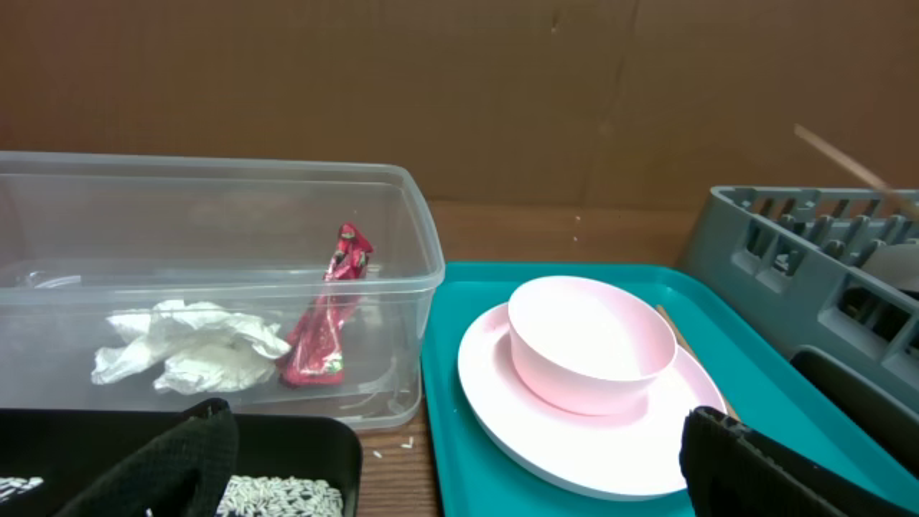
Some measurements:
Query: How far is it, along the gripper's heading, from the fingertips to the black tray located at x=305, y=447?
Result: About 10.7 centimeters
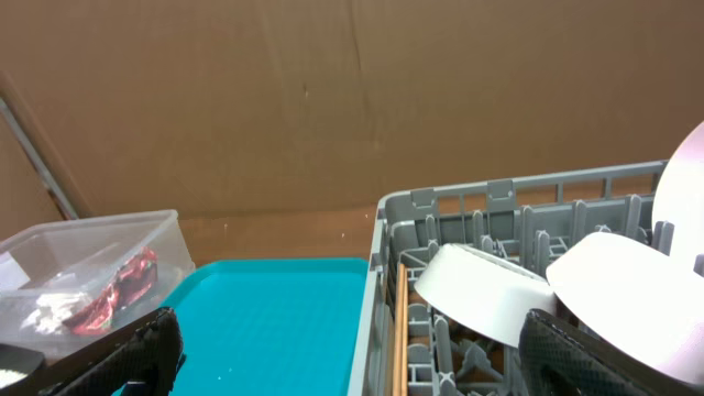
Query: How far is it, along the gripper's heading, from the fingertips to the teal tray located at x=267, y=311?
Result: About 28.1 centimeters
